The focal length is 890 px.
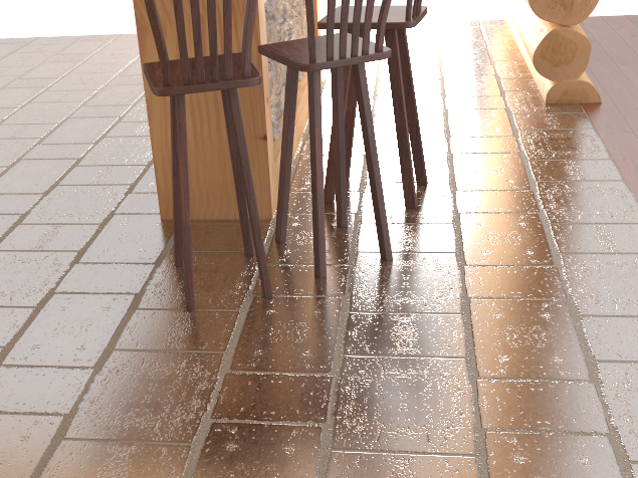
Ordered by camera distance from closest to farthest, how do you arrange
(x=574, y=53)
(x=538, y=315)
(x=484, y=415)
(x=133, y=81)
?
(x=484, y=415) → (x=538, y=315) → (x=574, y=53) → (x=133, y=81)

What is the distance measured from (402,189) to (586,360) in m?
1.66

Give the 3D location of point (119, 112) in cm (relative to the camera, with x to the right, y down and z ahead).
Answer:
(-133, -84, 590)

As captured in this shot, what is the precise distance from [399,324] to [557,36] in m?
2.91

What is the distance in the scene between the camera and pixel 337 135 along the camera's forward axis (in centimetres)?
377

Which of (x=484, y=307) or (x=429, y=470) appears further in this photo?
(x=484, y=307)

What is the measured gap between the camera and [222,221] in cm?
414

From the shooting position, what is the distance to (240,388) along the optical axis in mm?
2870

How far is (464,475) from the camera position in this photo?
2448mm

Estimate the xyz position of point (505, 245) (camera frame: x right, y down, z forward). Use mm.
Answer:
(778, 29, 3780)

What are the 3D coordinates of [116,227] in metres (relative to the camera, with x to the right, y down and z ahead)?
(-0.95, -0.05, 4.13)

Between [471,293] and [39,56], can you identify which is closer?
[471,293]

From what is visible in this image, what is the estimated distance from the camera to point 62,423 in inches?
107

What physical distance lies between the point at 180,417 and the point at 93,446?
0.28 metres

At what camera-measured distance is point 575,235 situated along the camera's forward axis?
3.84 metres

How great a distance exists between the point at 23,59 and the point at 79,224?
392cm

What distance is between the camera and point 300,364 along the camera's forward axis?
9.81 feet

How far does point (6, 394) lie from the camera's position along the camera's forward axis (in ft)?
9.45

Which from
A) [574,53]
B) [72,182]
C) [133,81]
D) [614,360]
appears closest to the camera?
[614,360]

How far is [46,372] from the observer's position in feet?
9.84

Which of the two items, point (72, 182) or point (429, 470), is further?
point (72, 182)

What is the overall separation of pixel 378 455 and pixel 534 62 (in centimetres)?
360

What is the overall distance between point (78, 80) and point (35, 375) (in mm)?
4223
